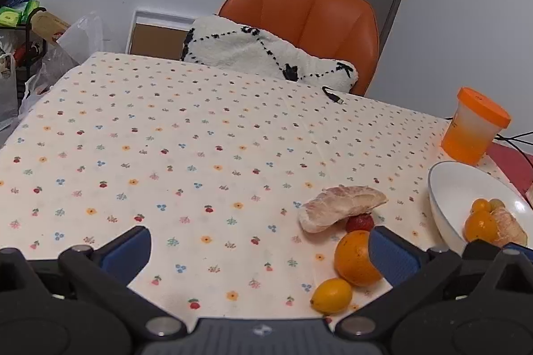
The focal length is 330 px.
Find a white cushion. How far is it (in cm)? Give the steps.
Position in the image: (265, 55)
Endpoints: (186, 35), (357, 70)
Size in the image = sqrt((357 - 186)^2 + (70 - 35)^2) = 175 px
Physical size: about 46.5 cm
Distance from the camera = focal length * physical size / size in the image = 330 * 46.5 / 175 = 87.7 cm
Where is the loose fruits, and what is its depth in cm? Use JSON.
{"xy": [354, 258], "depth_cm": 21.4}
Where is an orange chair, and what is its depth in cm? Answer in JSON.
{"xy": [305, 17], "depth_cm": 92.4}
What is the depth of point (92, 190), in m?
0.235
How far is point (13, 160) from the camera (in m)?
0.228
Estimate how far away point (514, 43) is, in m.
0.884
